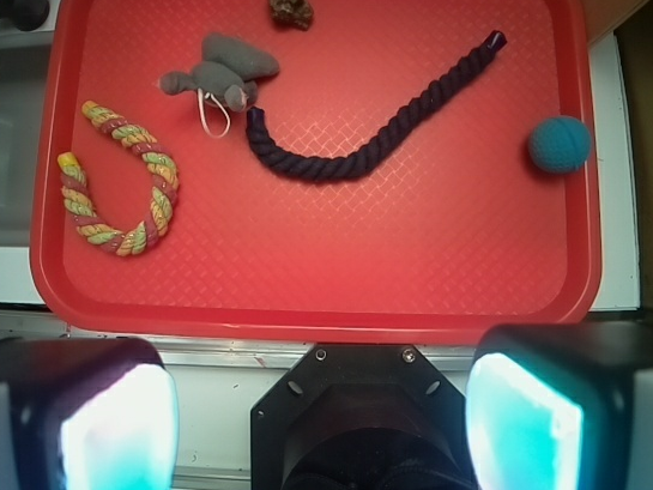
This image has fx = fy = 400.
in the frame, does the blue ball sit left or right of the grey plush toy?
right
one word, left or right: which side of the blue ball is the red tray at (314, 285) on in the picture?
left
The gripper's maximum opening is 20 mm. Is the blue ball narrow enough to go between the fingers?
no
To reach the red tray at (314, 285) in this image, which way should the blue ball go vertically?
down
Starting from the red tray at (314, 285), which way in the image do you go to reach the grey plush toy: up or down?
up
